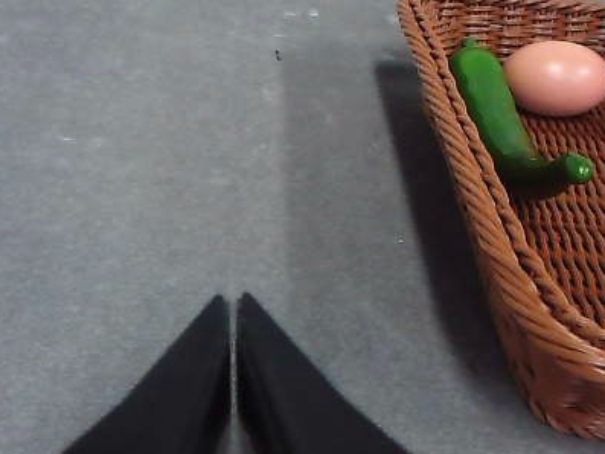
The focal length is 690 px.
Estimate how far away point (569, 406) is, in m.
0.231
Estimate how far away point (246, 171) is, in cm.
36.2
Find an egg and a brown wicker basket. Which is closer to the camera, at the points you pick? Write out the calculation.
Egg: pixel (555, 78), depth ~ 39.2 cm
Brown wicker basket: pixel (596, 271), depth ~ 30.5 cm
Comparison: 30.5 < 39.2
Closer to the camera: brown wicker basket
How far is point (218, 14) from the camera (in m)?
0.530
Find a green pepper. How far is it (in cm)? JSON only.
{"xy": [521, 168], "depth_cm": 31.6}
